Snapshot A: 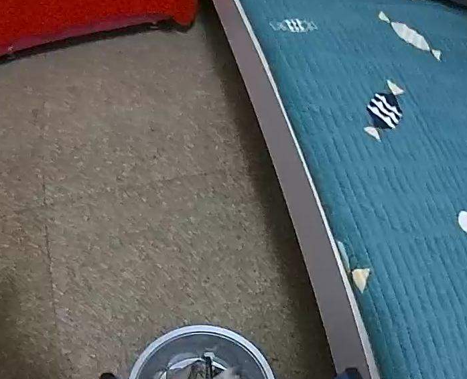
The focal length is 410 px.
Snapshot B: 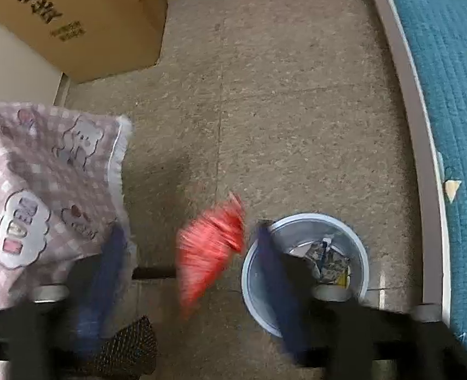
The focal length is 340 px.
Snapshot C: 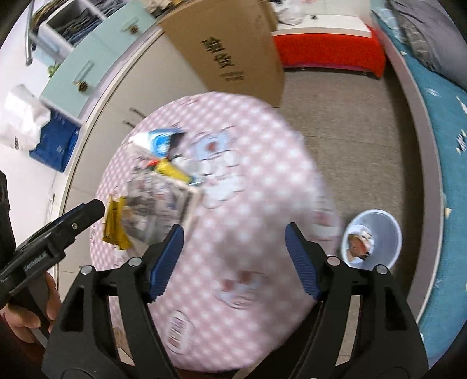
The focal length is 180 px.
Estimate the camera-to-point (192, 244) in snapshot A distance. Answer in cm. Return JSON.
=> {"estimate_cm": 99.5}
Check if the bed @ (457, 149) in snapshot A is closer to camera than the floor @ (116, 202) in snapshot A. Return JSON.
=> {"estimate": true}
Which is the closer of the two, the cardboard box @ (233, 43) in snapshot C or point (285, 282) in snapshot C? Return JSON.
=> {"estimate": "point (285, 282) in snapshot C"}
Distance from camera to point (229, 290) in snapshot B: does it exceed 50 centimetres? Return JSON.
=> {"estimate": true}
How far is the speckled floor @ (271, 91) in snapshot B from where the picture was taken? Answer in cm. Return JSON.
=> {"estimate_cm": 104.3}
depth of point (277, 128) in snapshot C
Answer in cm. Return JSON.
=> {"estimate_cm": 24.6}
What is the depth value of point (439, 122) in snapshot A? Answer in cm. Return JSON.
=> {"estimate_cm": 72.5}
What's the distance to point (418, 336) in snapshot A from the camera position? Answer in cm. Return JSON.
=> {"estimate_cm": 50.6}
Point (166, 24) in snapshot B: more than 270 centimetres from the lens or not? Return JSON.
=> {"estimate": false}
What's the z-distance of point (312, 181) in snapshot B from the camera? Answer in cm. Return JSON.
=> {"estimate_cm": 93.0}
